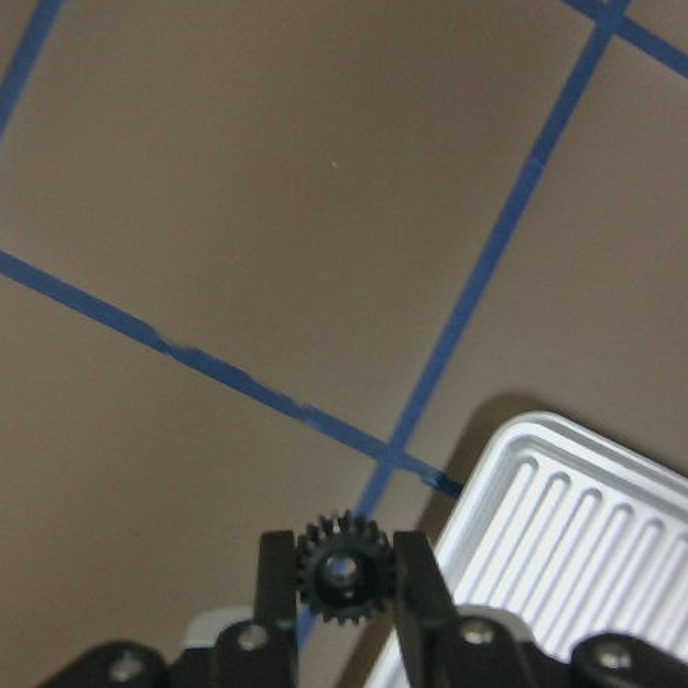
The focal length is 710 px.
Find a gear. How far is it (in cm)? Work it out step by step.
Pixel: (344, 555)
Edge pixels: (341, 517), (350, 620)
Apparent span = sqrt((350 - 341)^2 + (620 - 517)^2) = 103 px
Real span: about 2.1 cm
Distance from the camera = focal length * real span / apparent span = 710 * 2.1 / 103 = 14.5 cm
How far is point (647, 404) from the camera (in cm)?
36.4
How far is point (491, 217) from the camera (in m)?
0.35
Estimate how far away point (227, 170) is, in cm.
33.5
